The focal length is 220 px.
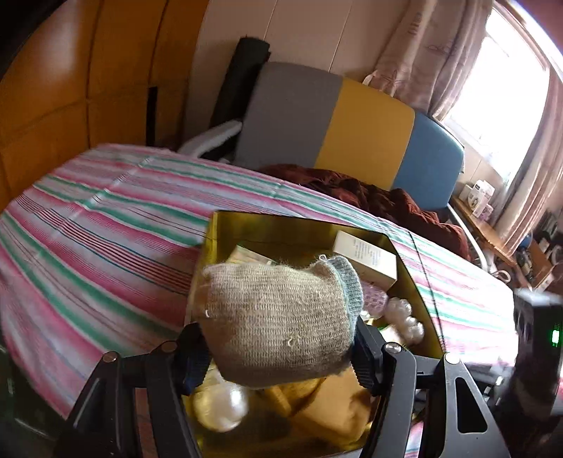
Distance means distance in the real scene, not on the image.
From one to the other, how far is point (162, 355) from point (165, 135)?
4.249ft

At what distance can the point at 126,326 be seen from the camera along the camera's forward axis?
179mm

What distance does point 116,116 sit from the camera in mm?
579

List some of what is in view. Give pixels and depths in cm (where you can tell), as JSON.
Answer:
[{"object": "tin", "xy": [225, 225], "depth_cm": 28.6}, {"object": "rolled grey knitted sock", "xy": [278, 317], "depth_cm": 8.6}, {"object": "maroon garment", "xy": [369, 193]}]

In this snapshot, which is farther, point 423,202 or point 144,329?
point 423,202

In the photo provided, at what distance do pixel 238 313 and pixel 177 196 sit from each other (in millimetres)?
343

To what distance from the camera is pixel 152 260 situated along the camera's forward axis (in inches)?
9.84

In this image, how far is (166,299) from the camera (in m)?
0.219

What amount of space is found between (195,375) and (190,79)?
1481 millimetres

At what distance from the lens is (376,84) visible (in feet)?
2.679

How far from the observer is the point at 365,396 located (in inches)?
5.91

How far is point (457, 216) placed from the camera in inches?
33.11

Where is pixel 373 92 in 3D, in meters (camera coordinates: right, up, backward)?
(0.421, 0.692, -0.725)

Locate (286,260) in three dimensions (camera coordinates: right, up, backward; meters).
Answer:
(0.010, -0.020, -0.305)

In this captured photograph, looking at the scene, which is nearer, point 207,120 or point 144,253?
point 144,253

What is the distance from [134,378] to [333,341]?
86 mm

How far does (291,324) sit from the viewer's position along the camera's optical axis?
8.5 centimetres

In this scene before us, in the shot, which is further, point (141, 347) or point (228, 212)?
point (228, 212)
